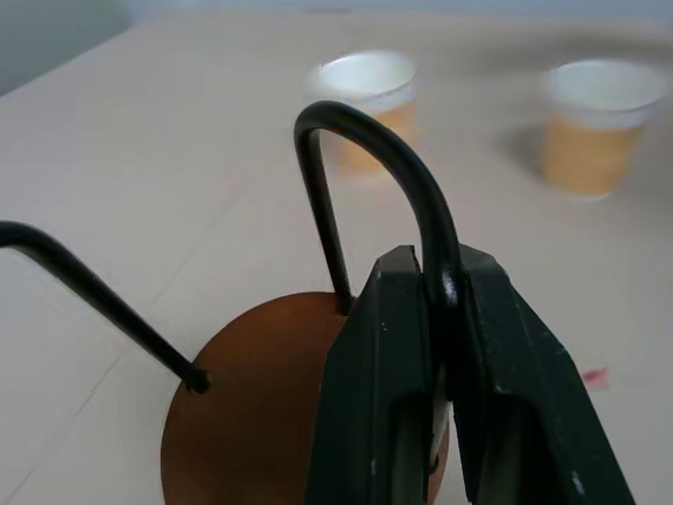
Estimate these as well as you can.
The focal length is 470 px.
Q: Along whichever side is longest, how long is the cup at pixel (605, 100)?
A: 10.2 cm
